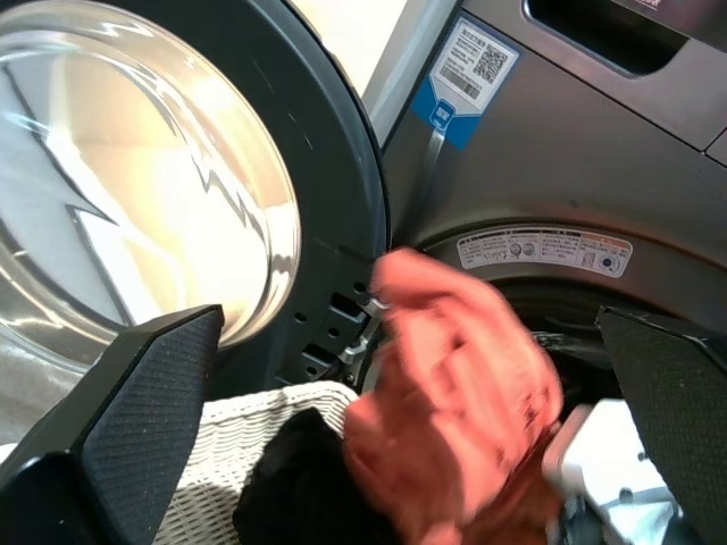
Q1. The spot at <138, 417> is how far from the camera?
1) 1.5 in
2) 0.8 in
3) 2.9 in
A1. 3)

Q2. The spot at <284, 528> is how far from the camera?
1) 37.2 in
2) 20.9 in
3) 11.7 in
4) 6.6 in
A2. 3)

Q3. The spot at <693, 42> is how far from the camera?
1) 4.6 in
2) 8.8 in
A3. 2)

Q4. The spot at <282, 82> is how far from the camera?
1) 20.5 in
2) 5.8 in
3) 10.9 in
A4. 3)

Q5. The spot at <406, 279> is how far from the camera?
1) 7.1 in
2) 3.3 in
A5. 1)

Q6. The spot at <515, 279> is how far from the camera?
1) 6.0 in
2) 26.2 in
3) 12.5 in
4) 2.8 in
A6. 3)

